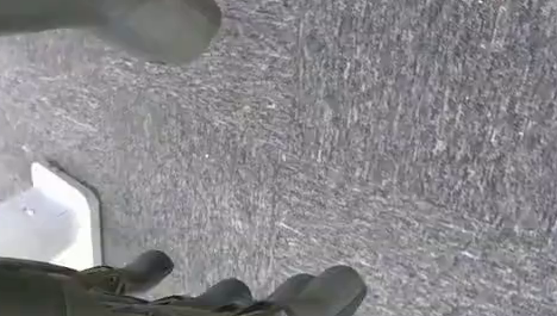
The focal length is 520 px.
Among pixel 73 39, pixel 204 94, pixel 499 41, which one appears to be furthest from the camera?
pixel 73 39

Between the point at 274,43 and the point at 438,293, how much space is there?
0.40 meters

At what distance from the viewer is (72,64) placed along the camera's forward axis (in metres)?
1.10

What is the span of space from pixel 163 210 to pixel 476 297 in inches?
24.16

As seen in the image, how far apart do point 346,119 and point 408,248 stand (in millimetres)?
187

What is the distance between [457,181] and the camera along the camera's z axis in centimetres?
62.7

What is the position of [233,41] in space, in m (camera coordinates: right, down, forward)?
(-0.071, -0.177, 0.795)

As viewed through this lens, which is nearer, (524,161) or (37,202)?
(524,161)

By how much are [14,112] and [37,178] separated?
0.690ft

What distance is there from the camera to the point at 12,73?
51.44 inches

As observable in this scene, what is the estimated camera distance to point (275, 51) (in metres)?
0.75

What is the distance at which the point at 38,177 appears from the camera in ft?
4.25

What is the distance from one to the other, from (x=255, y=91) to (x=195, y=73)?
0.434 ft

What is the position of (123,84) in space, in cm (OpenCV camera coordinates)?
(-31.0, -14.7, 100.7)

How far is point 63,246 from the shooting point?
1.18 meters

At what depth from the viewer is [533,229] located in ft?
1.92

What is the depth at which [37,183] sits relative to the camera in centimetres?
129.9

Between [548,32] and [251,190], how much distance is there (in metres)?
0.47

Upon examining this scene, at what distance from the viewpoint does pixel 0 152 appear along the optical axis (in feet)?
4.91

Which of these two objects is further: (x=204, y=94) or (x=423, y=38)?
(x=204, y=94)

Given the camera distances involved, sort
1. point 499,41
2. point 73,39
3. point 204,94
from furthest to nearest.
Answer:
point 73,39, point 204,94, point 499,41

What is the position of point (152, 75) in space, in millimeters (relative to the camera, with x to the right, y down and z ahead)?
(-234, -151, 944)

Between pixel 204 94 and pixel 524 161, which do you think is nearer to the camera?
pixel 524 161
